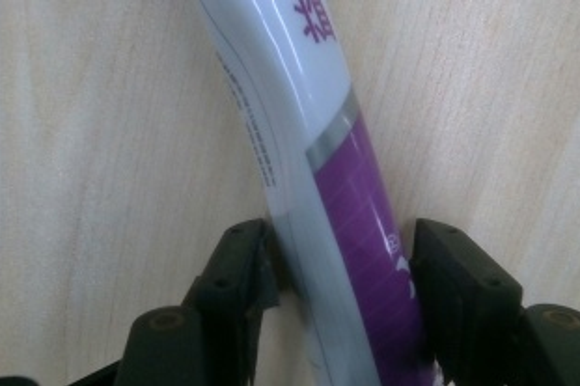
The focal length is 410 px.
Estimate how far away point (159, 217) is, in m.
0.106
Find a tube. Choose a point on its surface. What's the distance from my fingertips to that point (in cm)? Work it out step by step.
Where the fingertips would meet: pixel (335, 255), depth ≈ 11.2 cm
Tube: pixel (273, 34), depth ≈ 6.4 cm
Forward = object depth − fingertip depth = 6.4 − 11.2 = -4.8 cm
Right of the fingertips ≈ -1.4 cm
Down from the fingertips ≈ -3.9 cm
Total distance = √(forward² + right² + down²) = √((-4.8)² + (-1.4)² + (-3.9)²) = 6.3 cm
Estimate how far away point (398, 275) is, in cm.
7.9
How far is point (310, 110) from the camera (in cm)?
6.7
